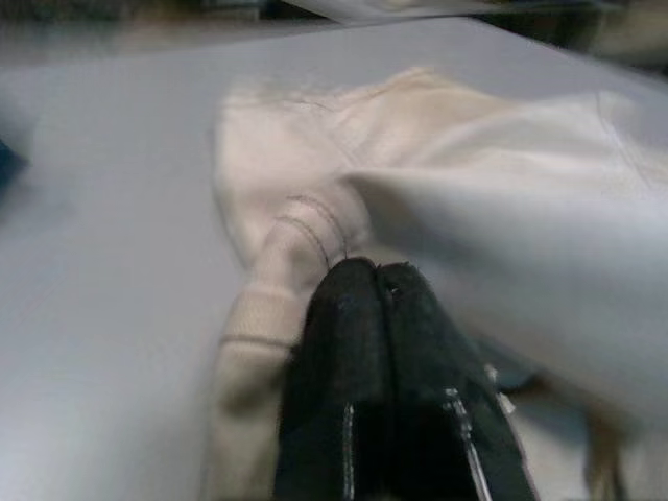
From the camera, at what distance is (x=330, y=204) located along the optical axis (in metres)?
0.109

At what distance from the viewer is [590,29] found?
0.984m

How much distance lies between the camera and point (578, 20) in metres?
0.970

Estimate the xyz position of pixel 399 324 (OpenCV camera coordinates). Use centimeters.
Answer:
(1.0, 1.1, 6.8)

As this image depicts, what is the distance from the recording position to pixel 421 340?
0.065 m

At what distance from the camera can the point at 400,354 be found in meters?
0.063

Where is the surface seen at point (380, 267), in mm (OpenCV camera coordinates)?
(9, 3, 87)

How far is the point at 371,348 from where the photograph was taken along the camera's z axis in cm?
6.3

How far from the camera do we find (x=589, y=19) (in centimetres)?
97.1

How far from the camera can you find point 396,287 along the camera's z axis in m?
0.078

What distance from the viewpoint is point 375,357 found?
2.46 inches

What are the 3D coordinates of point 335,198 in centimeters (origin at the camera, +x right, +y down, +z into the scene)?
(-0.1, -1.4, 11.0)
